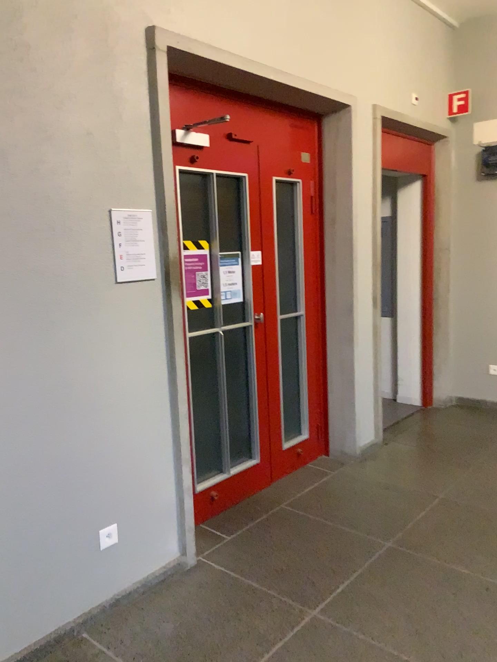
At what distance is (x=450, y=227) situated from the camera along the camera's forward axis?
4816 millimetres

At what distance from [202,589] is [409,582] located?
36.6 inches

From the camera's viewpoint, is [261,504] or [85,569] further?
[261,504]

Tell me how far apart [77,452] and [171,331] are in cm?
65

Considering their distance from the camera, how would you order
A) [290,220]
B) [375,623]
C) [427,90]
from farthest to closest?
1. [427,90]
2. [290,220]
3. [375,623]

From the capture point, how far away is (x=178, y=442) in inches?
101

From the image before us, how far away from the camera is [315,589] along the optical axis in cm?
243

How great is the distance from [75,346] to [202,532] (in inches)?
52.8

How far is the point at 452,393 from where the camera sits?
16.2 feet

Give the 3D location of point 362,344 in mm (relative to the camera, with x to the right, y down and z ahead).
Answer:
(801, 141, 3816)

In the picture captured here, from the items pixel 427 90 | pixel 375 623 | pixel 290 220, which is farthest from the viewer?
pixel 427 90

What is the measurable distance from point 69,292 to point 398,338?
11.3ft

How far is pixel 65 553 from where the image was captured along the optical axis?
2.17m

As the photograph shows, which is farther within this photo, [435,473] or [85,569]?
[435,473]

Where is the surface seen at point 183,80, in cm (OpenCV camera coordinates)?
(-31, -120, 270)

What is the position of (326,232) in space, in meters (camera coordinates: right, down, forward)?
(0.53, -0.61, 3.69)

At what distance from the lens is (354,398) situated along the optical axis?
3805 mm

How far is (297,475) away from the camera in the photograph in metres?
3.60

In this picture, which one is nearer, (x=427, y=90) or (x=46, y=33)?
(x=46, y=33)

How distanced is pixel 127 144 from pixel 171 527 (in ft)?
5.70

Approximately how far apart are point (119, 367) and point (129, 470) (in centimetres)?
46

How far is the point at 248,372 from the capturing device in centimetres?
331

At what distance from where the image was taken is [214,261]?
3105 millimetres
